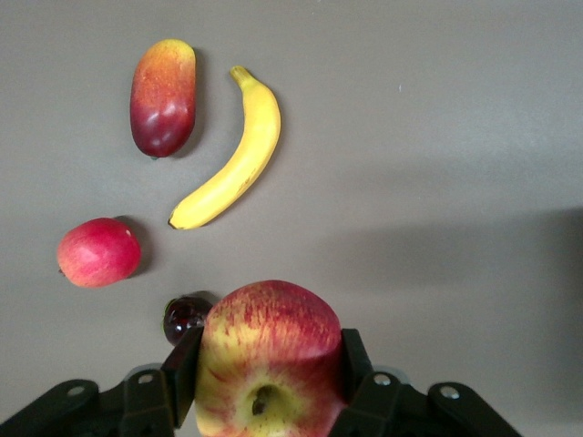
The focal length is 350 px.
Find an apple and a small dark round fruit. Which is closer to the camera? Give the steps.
Apple: pixel (270, 366), depth: about 12.9 cm
Small dark round fruit: pixel (187, 311), depth: about 38.4 cm
Depths: 12.9 < 38.4
Closer to the camera: apple
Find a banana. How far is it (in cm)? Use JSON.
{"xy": [225, 187], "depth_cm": 37.2}
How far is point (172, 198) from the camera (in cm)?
41.4
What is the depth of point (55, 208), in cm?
42.2
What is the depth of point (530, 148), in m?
0.388
